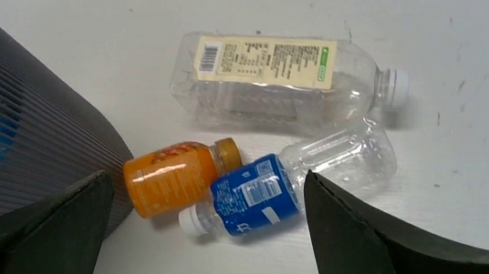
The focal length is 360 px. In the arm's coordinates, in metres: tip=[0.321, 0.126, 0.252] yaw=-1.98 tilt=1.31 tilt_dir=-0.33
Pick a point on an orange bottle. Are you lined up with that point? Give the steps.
Orange bottle: pixel (166, 180)
Going straight down, the gripper lands at: (287, 248)
Gap right in the image ~ -0.103 m
Gap up in the image ~ 0.059 m
Image right, in the arm's axes = (cos(yaw), sin(yaw)) = (cos(-1.98), sin(-1.98)) = (-0.398, -0.917)
Image up, in the arm's axes = (-sin(yaw), cos(yaw)) = (0.917, -0.398)
Move = gap right * image right + gap up * image up = -0.103 * (-0.398, -0.917) + 0.059 * (0.917, -0.398) = (0.095, 0.071) m
New position = tip + move = (0.321, 0.126) + (0.095, 0.071) = (0.416, 0.197) m
Length of the move = sqrt(0.095**2 + 0.071**2) = 0.119 m
Lined up (within 0.02 m)? 0.119 >= 0.02, so no
